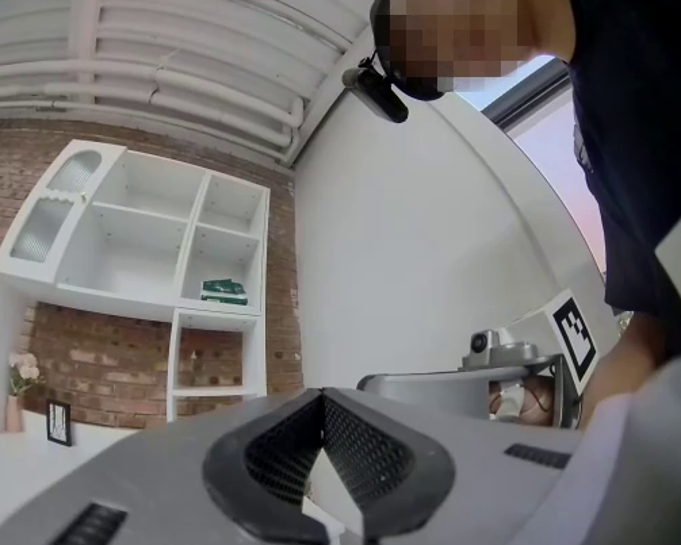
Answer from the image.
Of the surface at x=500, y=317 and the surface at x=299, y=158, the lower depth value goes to the surface at x=500, y=317.
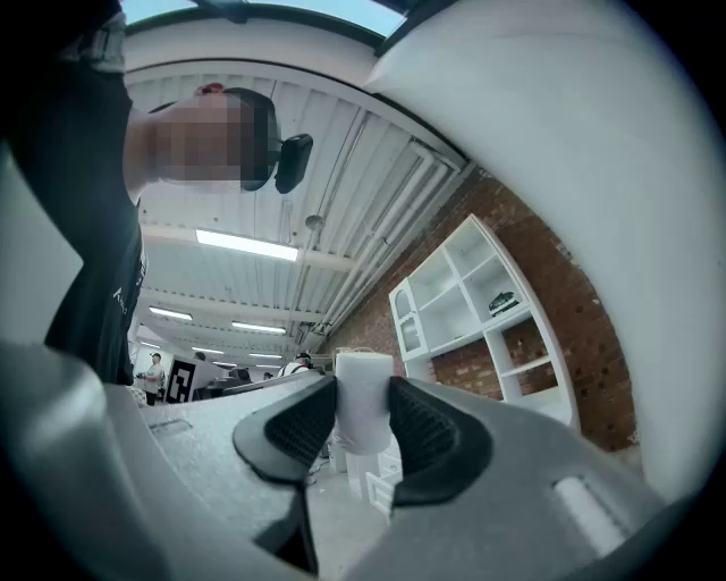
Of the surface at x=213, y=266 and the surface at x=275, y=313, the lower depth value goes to the surface at x=213, y=266.
